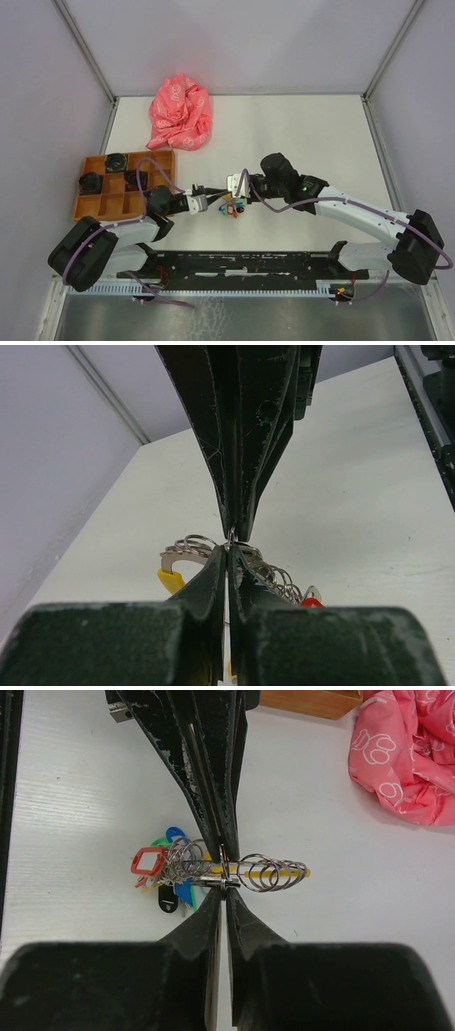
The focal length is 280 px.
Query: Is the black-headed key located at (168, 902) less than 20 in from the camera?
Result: yes
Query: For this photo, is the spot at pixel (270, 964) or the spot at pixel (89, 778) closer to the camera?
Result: Comparing the spot at pixel (270, 964) with the spot at pixel (89, 778), the nearer to the camera is the spot at pixel (270, 964).
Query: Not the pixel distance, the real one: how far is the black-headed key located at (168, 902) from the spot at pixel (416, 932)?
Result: Going straight from the black-headed key located at (168, 902) to the spot at pixel (416, 932) covers 15.5 in.
